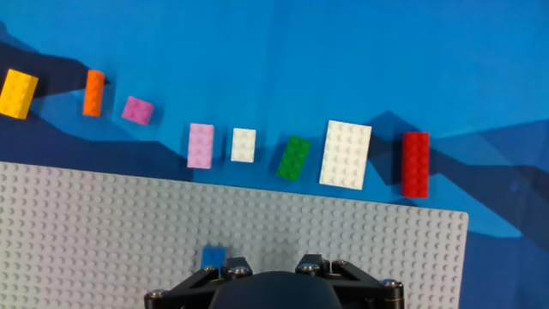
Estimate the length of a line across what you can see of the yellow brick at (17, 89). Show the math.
Physical size ~ 3.2 cm
Edge pixels: (9, 116), (23, 74)
Size in the image = sqrt((23 - 9)**2 + (116 - 74)**2) = 44 px
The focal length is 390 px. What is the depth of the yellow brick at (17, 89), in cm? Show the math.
Depth = focal length * physical size / size in the image = 390 * 3.2 / 44 = 28.4 cm
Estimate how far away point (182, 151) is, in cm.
29.0
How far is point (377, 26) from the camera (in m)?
0.29
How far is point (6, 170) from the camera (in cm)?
28.6
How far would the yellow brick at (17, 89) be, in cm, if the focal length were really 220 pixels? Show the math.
Depth = focal length * physical size / size in the image = 220 * 3.2 / 44 = 16.0 cm
